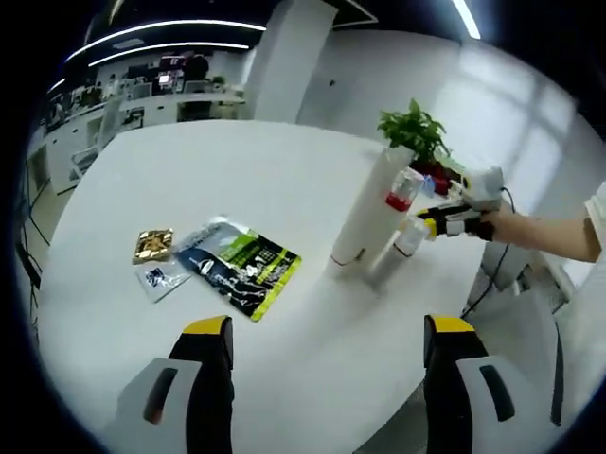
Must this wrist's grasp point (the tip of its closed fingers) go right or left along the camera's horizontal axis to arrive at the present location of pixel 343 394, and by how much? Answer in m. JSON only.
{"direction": "right", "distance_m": 0.023}

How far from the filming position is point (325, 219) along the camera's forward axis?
386mm

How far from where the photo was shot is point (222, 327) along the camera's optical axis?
0.288 feet

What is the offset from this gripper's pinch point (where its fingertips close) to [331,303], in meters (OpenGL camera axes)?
(0.014, -0.040, -0.123)

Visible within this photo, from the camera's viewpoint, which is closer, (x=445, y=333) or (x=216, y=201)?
(x=445, y=333)

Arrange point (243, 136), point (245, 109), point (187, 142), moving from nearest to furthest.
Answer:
point (187, 142) < point (243, 136) < point (245, 109)

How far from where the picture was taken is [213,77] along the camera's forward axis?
330.7 centimetres

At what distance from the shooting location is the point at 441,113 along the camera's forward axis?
169.9cm

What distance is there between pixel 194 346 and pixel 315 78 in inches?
146.08

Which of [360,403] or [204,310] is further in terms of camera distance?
[204,310]

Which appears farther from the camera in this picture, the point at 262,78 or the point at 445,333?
the point at 262,78

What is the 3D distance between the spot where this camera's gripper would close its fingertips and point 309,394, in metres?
0.11

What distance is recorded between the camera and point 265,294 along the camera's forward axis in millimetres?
225

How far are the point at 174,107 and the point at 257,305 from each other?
222.8 centimetres

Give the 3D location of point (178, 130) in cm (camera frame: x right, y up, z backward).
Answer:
(-58.4, 41.6, -57.1)

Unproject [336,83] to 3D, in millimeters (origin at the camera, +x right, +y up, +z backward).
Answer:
(211, 2318, -2479)

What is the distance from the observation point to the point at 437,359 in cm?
6.8

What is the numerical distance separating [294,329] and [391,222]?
17.5cm

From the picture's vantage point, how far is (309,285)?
0.26 metres

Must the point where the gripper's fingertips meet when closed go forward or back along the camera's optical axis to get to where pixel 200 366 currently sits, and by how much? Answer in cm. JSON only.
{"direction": "back", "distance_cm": 6.8}

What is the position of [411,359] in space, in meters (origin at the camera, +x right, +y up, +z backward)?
(0.116, -0.166, -0.205)

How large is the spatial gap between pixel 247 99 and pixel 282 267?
9.336 feet

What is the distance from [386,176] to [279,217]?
8.40 inches

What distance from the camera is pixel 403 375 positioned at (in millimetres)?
185

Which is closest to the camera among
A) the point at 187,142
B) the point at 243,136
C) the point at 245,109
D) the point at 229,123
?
the point at 187,142

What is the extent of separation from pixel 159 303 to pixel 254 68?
9.882 ft

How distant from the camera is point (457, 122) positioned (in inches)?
63.29
